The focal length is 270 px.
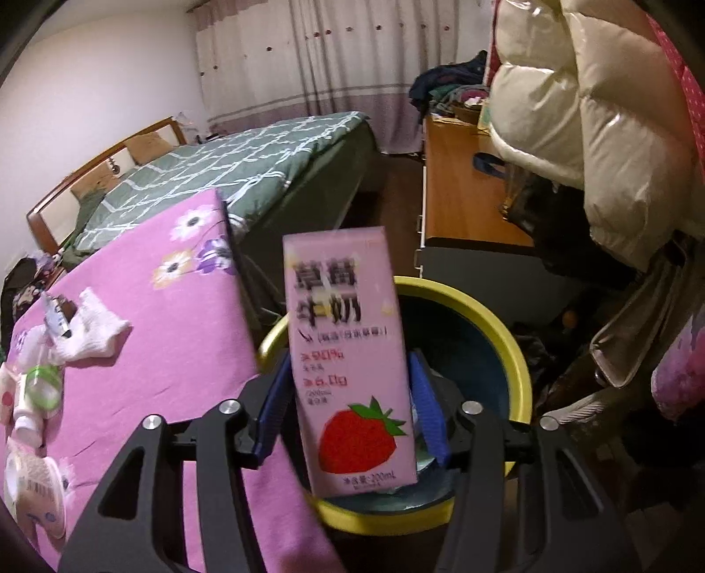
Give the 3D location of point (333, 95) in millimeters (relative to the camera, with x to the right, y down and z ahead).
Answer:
(-169, -2044, 2344)

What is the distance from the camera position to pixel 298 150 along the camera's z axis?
3.613 ft

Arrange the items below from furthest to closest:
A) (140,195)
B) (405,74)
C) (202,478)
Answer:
(405,74)
(140,195)
(202,478)

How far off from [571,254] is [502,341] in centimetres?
21.4

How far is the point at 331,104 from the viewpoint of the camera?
2.410 metres

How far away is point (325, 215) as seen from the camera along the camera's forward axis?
1.162 metres

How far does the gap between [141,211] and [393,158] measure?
7.974 ft

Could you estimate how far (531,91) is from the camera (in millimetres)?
180

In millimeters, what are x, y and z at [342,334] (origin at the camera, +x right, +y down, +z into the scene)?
(-3, 19, 111)

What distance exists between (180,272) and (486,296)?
621mm

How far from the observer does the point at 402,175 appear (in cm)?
230.1

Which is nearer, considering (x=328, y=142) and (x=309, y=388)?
(x=309, y=388)

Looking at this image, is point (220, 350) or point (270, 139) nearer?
point (220, 350)

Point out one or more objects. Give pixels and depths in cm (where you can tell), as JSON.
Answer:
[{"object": "yellow-rimmed trash bin", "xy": [520, 366], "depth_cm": 18.9}, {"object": "pink strawberry milk carton", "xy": [348, 353], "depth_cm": 10.9}, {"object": "wooden desk", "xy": [463, 194], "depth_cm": 66.7}, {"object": "cream puffer jacket", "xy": [586, 97]}]

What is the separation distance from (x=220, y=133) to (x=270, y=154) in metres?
2.501

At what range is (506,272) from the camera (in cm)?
53.5

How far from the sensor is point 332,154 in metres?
1.238

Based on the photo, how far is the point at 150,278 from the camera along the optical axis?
263 mm
